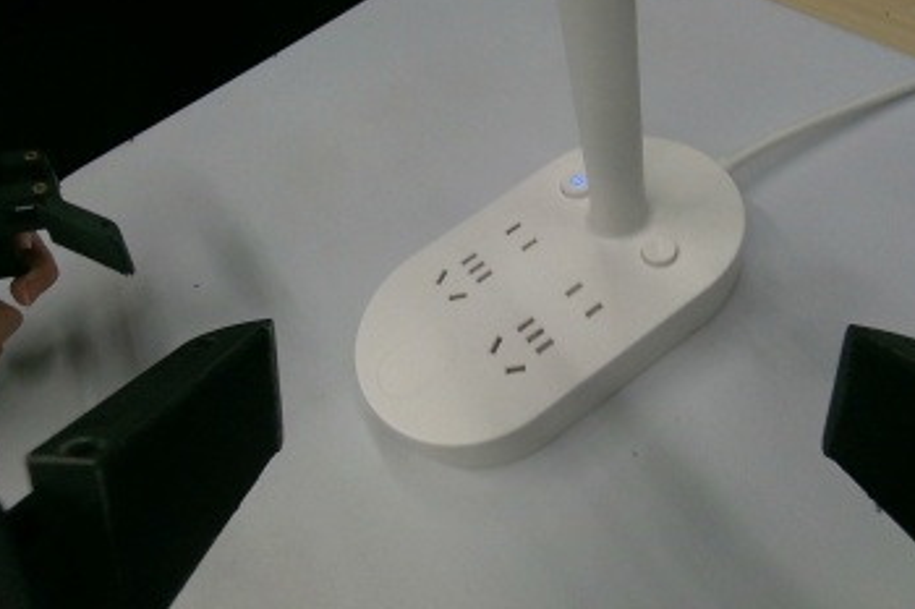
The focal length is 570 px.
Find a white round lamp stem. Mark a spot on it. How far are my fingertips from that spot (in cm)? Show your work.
Where the fingertips would meet: at (538, 328), depth ≈ 11.2 cm
White round lamp stem: at (602, 14), depth ≈ 15.8 cm
Ahead = object depth - fingertip depth = 15.8 - 11.2 = 4.6 cm
Right of the fingertips ≈ 2.2 cm
Down from the fingertips ≈ -8.5 cm
Total distance = sqrt(ahead^2 + right^2 + down^2) = sqrt(4.6^2 + 2.2^2 + (-8.5)^2) = 9.9 cm
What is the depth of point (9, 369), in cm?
33.3
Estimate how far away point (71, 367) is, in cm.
32.2
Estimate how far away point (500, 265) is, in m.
0.245
